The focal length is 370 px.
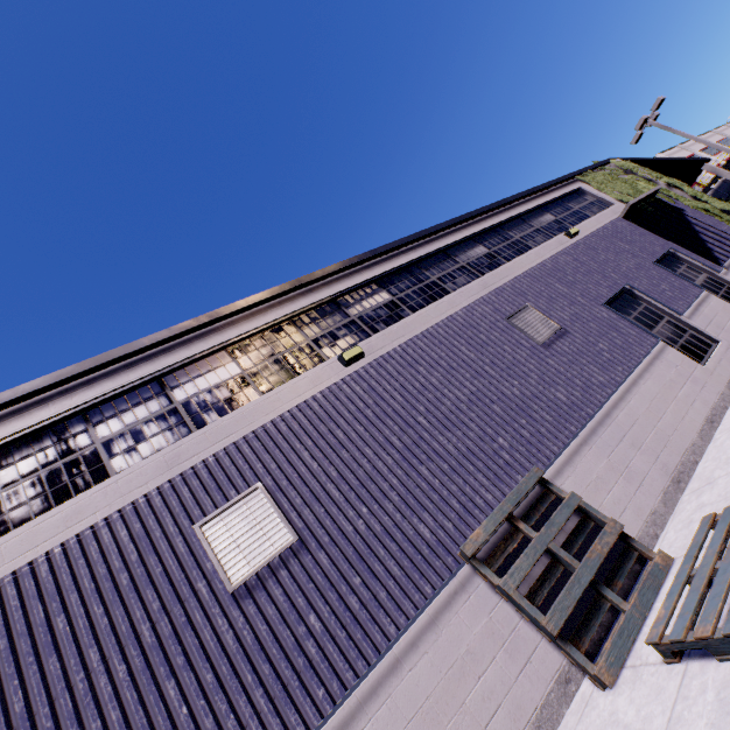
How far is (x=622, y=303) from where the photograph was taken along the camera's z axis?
9.89 meters

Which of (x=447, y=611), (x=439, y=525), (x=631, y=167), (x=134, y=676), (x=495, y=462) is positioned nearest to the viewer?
(x=134, y=676)

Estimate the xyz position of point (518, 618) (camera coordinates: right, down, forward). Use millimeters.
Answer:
(1972, 3256, 4808)

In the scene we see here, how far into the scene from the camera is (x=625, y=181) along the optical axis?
15169mm

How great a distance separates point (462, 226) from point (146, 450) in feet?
32.6

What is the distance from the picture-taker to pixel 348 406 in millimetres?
6553

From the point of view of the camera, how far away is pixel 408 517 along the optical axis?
215 inches

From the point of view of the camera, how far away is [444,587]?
4.88 meters

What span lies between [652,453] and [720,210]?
13450 millimetres

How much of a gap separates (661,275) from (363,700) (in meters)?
12.6

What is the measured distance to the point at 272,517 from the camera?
17.1 feet

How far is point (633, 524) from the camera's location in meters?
5.82

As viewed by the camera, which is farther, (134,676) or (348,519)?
(348,519)

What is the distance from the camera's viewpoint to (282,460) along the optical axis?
18.9 feet

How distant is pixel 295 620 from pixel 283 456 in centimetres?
215

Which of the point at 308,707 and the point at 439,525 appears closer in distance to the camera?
the point at 308,707

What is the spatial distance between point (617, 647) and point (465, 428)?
331 centimetres

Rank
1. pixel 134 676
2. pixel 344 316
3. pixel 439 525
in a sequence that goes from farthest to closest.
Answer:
pixel 344 316 → pixel 439 525 → pixel 134 676

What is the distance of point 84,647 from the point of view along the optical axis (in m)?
4.11

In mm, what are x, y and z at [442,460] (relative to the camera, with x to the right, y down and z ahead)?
(1273, 1554, 6115)

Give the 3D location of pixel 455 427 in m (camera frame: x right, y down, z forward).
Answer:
(1.59, 1.09, 6.55)

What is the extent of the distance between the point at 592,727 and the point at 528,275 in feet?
29.1

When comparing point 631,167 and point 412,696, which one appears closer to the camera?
point 412,696
